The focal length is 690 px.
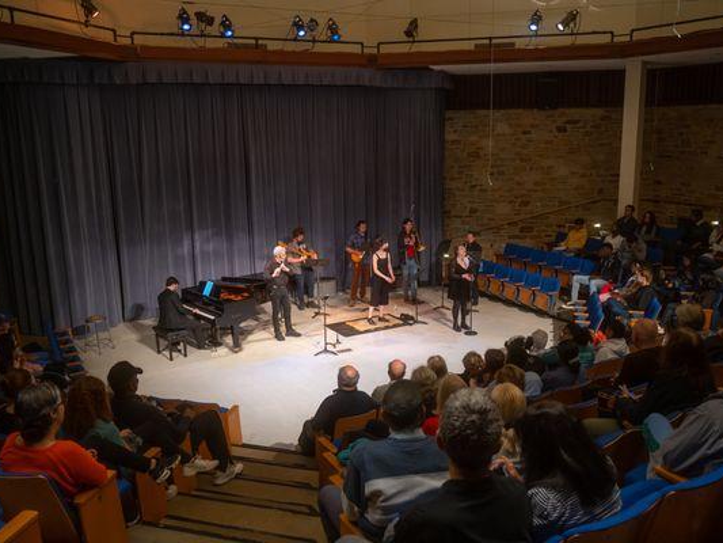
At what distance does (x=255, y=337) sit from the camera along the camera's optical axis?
34.2 ft

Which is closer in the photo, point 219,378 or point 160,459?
point 160,459

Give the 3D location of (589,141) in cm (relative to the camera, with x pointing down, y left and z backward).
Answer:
(-261, -459, -1390)

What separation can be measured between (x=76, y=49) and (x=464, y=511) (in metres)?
9.11

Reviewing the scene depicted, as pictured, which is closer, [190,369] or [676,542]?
[676,542]

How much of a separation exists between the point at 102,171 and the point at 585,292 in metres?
7.62

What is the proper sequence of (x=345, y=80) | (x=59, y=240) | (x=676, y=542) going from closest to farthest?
(x=676, y=542) < (x=59, y=240) < (x=345, y=80)

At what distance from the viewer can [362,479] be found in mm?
2807

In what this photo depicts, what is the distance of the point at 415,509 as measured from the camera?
2.05 metres

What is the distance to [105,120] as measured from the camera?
10.7 m

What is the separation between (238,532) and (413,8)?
37.2 feet

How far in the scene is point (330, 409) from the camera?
535 cm

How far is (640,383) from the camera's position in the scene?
5.00 meters

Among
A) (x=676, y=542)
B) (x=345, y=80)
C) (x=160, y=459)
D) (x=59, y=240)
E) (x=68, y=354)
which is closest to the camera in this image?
(x=676, y=542)

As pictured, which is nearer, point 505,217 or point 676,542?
point 676,542

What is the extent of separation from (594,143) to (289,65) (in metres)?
6.34

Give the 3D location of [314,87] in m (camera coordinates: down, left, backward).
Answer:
(-3.34, 0.86, -12.58)

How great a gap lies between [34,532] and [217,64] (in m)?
9.51

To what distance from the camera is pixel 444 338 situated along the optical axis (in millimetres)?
10154

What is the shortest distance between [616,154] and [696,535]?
12120mm

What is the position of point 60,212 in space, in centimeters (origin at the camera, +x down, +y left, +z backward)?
(-88, 447, -1031)

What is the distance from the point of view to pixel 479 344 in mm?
9860

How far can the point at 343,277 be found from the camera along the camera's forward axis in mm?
13425
